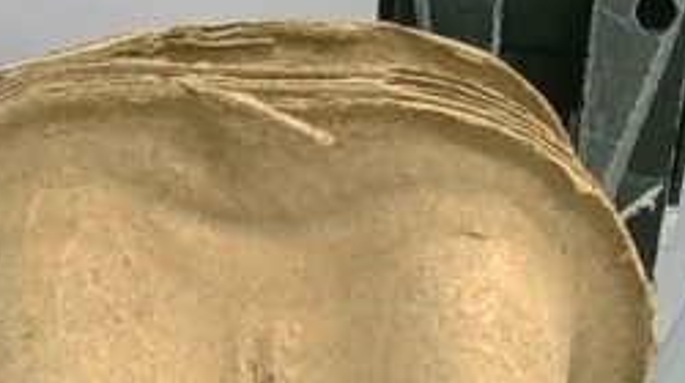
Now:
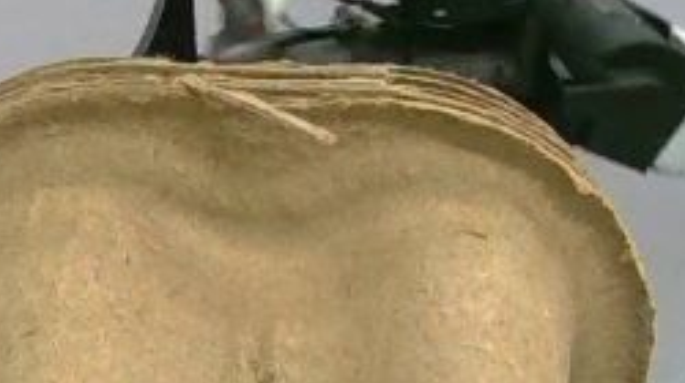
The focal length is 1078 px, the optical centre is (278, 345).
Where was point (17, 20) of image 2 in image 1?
out of view
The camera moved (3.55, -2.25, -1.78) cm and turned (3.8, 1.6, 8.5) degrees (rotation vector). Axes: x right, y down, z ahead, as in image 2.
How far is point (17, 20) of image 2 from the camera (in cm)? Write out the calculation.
Same point in image 1: out of view, so can't triangulate
Depth ≈ 90.0 cm
